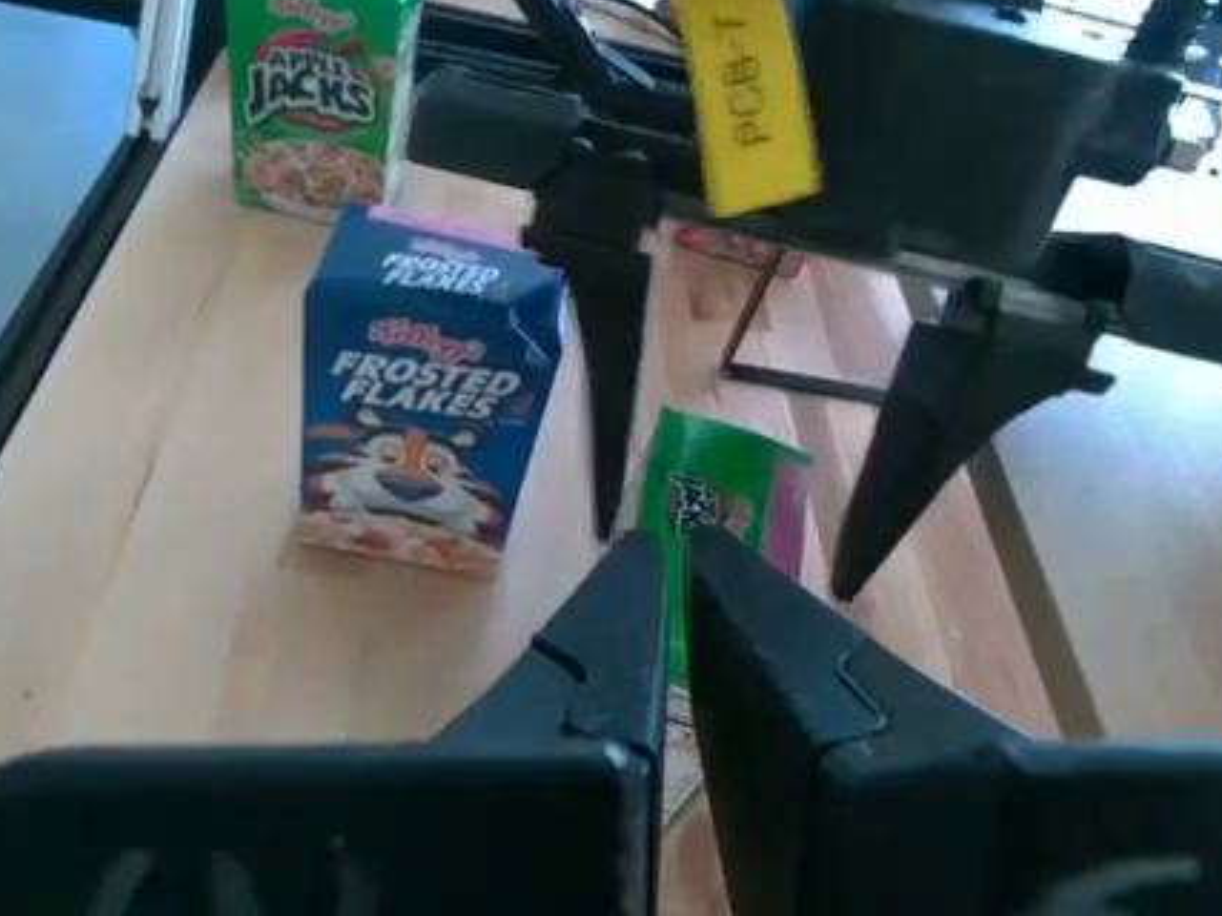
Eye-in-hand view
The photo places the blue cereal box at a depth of 26 centimeters.
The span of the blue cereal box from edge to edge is 7 centimeters.
